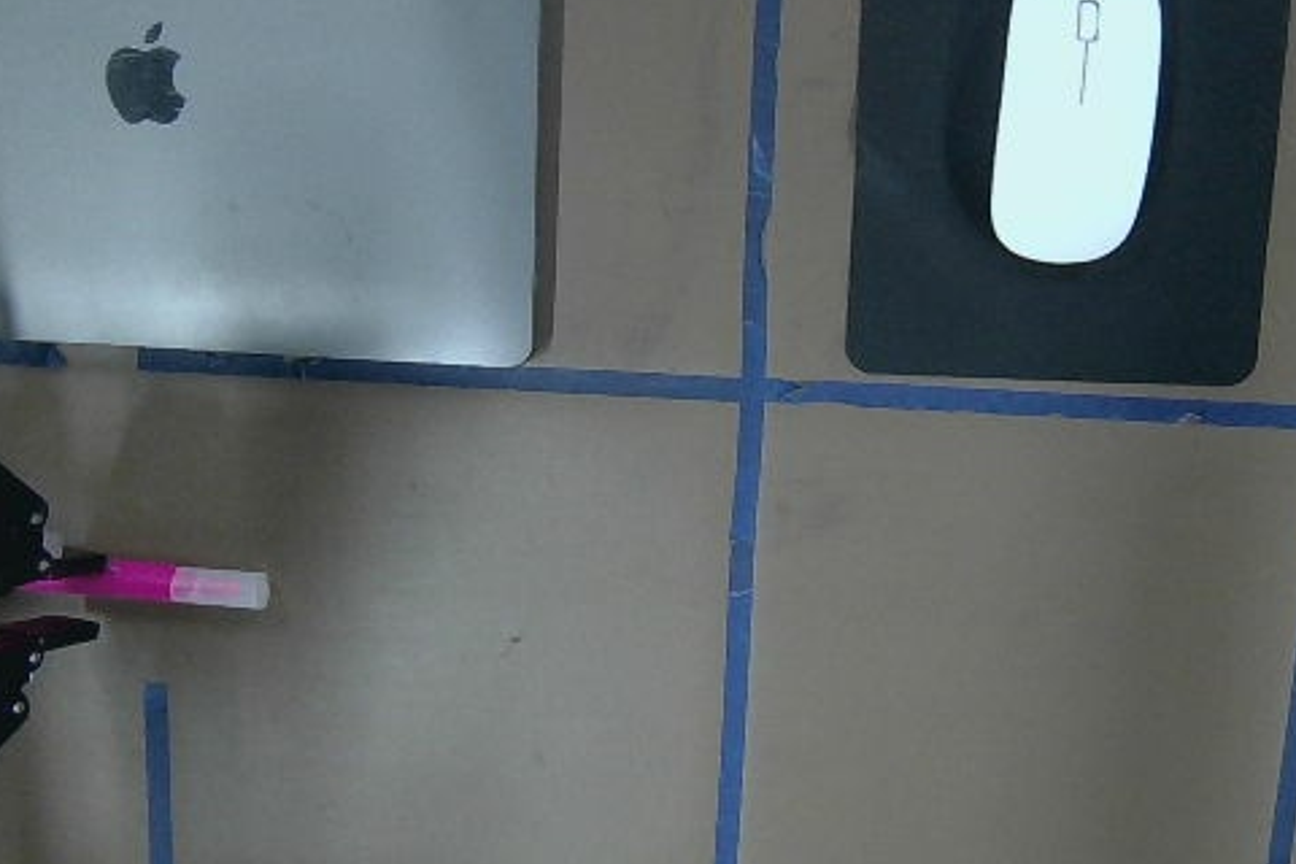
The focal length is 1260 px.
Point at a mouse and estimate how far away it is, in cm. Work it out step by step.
Location: (1078, 95)
Opposite edges: (999, 100), (1155, 117)
Size in the image = √((1155 - 999)² + (117 - 100)²) = 157 px
True size ≈ 5.8 cm
Depth = focal length × true size / size in the image = 1260 × 5.8 / 157 = 46.5 cm
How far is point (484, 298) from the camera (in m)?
0.500
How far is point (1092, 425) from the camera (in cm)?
51.2
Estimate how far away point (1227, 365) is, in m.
0.506
